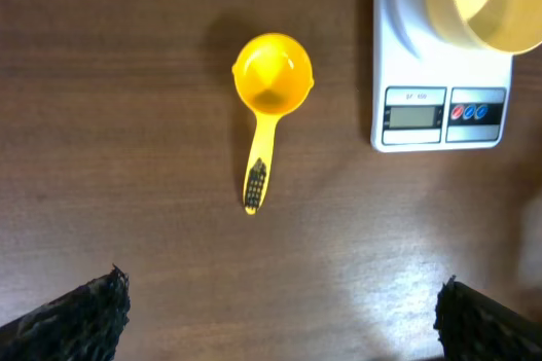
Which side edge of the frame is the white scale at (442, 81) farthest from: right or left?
left
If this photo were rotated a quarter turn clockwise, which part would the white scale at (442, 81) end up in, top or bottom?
bottom
